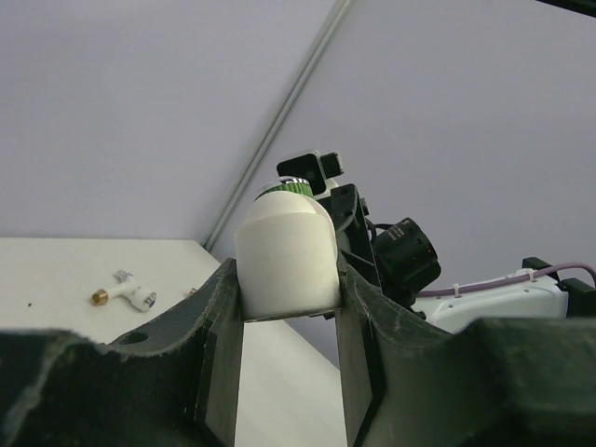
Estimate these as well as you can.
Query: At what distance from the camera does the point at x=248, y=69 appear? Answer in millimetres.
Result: 845 millimetres
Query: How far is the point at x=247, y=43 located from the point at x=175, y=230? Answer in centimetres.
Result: 49.7 centimetres
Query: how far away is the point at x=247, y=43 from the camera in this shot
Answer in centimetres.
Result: 80.1 centimetres
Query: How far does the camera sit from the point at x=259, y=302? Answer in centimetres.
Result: 11.2 centimetres
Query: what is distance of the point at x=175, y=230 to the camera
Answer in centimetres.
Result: 97.2 centimetres
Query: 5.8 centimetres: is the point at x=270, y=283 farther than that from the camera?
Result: yes
